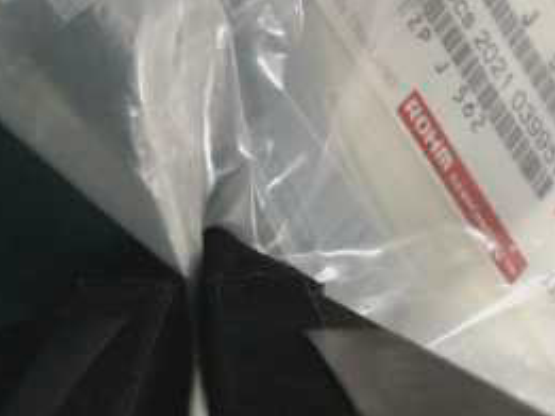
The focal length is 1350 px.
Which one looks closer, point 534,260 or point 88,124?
point 88,124

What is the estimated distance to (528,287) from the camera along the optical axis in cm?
19.0

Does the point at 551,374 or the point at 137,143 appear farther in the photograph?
the point at 551,374

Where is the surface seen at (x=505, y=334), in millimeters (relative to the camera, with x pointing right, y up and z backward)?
(31, -18, -188)

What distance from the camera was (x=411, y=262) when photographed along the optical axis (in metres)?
0.181

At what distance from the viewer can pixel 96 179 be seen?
158 millimetres

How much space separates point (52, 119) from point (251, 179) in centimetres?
2.7

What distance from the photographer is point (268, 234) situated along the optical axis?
17.1 centimetres

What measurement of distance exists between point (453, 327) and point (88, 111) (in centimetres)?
6.0

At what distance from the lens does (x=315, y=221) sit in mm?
175

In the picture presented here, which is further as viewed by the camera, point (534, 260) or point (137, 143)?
point (534, 260)

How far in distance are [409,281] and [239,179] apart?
3.0 cm

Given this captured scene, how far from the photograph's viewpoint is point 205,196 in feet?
0.532

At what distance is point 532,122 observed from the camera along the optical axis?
0.615 feet

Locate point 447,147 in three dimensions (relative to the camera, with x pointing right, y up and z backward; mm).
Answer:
(23, 8, -182)

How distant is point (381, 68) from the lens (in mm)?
177

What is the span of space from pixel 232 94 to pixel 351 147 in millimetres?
18

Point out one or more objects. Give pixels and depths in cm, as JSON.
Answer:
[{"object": "label", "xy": [492, 115], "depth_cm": 18.4}]
